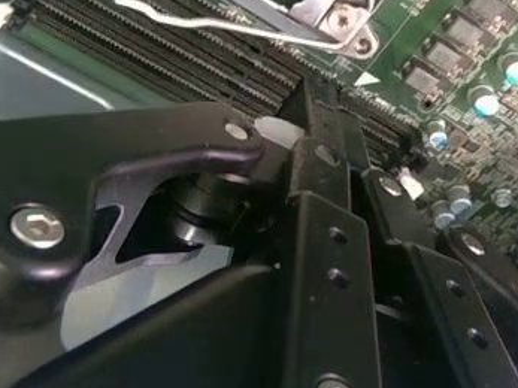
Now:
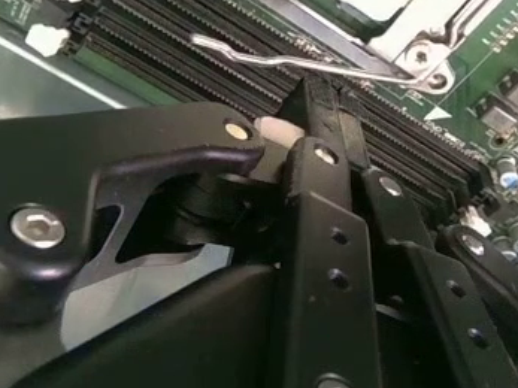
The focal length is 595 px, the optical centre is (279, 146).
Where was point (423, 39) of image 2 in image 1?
[343, 3]
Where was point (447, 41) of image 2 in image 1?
[365, 4]
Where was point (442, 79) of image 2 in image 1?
[367, 44]
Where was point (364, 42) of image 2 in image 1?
[289, 9]
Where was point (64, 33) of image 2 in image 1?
[8, 9]
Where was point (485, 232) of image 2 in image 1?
[418, 190]
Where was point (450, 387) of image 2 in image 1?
on the gripper
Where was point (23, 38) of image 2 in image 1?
out of view
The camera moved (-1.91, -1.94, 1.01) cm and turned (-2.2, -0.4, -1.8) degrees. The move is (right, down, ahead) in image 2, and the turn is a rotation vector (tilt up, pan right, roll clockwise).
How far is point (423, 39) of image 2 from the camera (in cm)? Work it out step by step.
Same point in image 1: (343, 3)
Lens distortion: small
With the camera's turn undone = (343, 3) rotated by (2.2, 0.4, 1.8) degrees = (353, -19)
Shift in x = 353 − 423 = -70 px
Pixels from centre = 353 − 279 = 74 px
Depth = (focal length × move right − pixels from centre × move ahead) ÷ shift = (595 × (-1.91) − 74 × 1.01) ÷ (-70) = (-1136.45 − 74.74) ÷ (-70) = -1211.19 ÷ (-70) = 17.3 cm
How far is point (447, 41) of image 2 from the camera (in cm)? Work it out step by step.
Same point in image 1: (365, 4)
Lens distortion: small
With the camera's turn undone = (365, 4) rotated by (2.2, 0.4, 1.8) degrees = (375, -18)
Shift in x = 375 − 447 = -72 px
Pixels from centre = 375 − 279 = 96 px
Depth = (focal length × move right − pixels from centre × move ahead) ÷ shift = (595 × (-1.91) − 96 × 1.01) ÷ (-72) = (-1136.45 − 96.96) ÷ (-72) = -1233.41 ÷ (-72) = 17.1 cm
